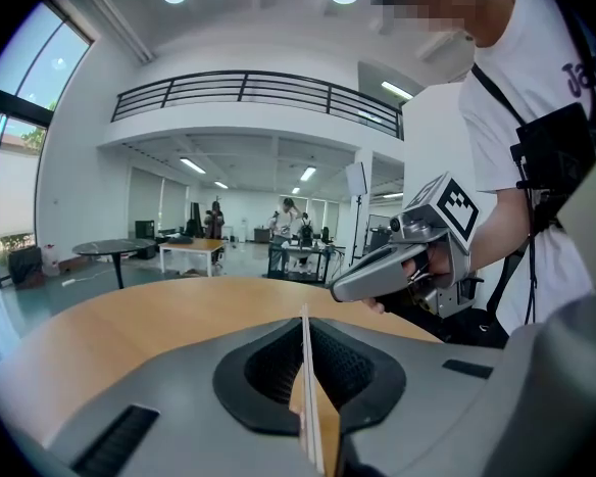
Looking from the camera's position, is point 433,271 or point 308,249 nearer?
point 433,271

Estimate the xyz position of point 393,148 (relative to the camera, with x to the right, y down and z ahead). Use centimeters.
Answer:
(162.6, -157.0, 220.8)

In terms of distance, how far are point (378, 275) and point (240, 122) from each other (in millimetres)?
2589

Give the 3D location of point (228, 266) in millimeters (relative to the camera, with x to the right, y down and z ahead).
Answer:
(-1650, 640, 3441)

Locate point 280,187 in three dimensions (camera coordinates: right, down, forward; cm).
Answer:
(-58.2, -165.8, 488.3)

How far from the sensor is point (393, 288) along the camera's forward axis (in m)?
0.131

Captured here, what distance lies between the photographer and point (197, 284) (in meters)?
0.467

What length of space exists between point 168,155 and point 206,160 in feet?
3.548

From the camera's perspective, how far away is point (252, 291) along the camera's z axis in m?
0.483

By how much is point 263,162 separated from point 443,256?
4.247 m

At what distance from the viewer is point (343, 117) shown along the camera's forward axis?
221.9 cm

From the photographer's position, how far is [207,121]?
1.788 meters

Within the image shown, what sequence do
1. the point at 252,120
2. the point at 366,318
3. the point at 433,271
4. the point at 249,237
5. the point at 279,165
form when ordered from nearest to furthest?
1. the point at 433,271
2. the point at 366,318
3. the point at 252,120
4. the point at 279,165
5. the point at 249,237

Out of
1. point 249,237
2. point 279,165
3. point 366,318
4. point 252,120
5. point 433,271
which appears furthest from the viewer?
point 249,237

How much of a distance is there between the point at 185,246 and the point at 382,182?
4.997m

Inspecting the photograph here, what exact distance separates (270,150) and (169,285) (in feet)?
10.842

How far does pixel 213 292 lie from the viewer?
44.0cm

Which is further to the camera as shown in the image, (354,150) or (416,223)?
(354,150)

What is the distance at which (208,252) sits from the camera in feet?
6.989

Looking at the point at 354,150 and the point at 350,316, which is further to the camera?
the point at 354,150

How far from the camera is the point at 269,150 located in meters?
3.045

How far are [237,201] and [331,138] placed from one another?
4.003 m

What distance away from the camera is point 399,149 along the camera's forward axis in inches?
87.59
